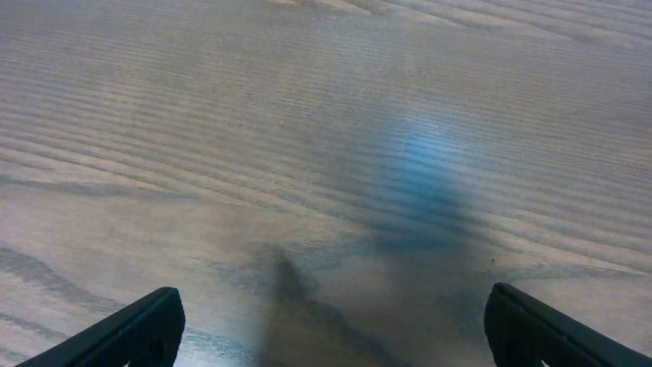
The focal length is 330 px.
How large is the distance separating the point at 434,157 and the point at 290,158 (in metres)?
0.091

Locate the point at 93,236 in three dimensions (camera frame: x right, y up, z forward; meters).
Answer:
(-0.134, -0.029, 0.186)

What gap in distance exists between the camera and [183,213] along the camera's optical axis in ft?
0.632

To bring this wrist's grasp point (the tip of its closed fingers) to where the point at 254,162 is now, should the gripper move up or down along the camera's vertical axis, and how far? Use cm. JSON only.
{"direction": "up", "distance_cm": 4.7}

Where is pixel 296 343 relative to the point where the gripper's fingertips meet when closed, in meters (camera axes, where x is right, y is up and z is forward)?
(-0.015, -0.045, 0.068)

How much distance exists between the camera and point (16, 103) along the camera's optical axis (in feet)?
0.743

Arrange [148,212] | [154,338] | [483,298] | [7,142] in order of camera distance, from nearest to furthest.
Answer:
1. [154,338]
2. [483,298]
3. [148,212]
4. [7,142]

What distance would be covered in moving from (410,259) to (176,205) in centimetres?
13.8

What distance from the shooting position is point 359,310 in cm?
17.0

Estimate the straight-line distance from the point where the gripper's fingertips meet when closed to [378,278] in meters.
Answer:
0.088

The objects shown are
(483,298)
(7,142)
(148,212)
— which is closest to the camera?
(483,298)

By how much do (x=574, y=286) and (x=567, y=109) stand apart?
0.123m

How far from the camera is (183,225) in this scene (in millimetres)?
189

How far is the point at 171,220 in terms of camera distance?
0.191 meters

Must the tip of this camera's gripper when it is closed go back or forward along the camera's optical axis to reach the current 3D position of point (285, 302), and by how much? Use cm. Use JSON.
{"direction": "forward", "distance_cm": 7.6}

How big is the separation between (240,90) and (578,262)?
233mm

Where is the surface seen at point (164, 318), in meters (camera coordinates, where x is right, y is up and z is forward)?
(-0.045, -0.037, 0.090)

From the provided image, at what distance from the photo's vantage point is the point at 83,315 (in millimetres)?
168

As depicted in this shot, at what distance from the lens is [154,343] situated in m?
0.086

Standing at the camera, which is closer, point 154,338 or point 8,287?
point 154,338

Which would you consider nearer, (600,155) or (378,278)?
(378,278)

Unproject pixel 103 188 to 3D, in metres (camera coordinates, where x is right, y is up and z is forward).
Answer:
(-0.137, -0.002, 0.199)

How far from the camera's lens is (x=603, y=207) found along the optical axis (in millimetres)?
195

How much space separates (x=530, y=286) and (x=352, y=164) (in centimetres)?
11.8

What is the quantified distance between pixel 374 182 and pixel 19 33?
0.975 feet

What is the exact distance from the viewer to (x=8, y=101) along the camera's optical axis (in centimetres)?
22.7

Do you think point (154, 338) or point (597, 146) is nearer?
point (154, 338)
